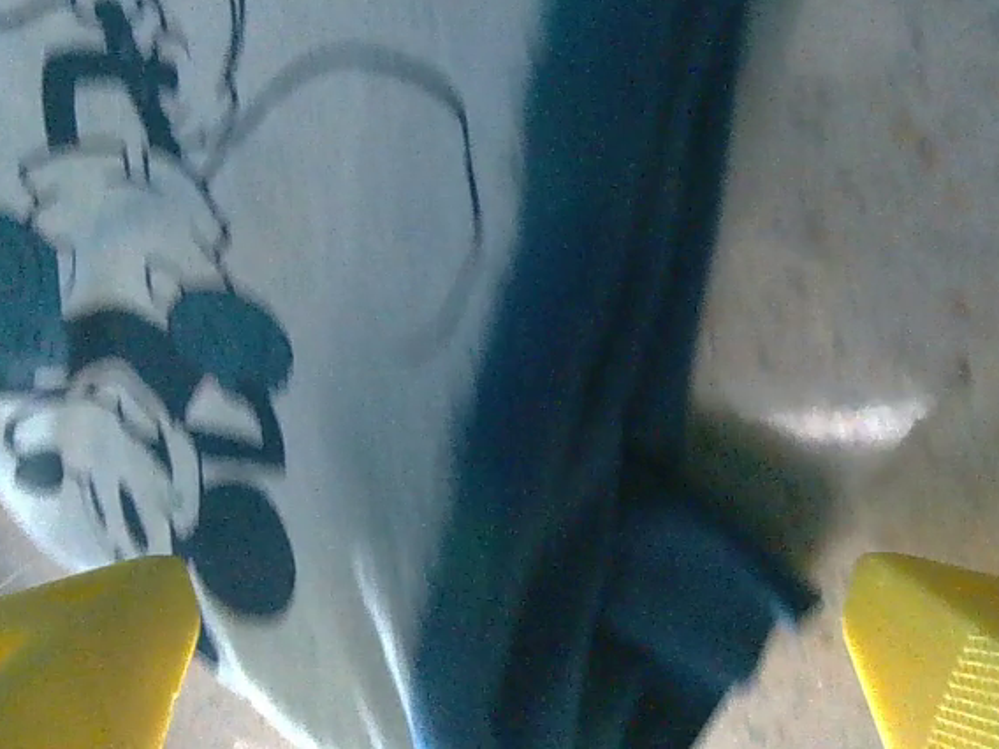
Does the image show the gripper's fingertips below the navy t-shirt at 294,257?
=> yes
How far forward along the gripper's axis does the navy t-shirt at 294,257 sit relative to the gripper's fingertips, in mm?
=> 22mm
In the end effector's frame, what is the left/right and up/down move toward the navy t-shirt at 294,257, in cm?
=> left 3.1cm and up 3.9cm
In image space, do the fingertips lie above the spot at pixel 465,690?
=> yes
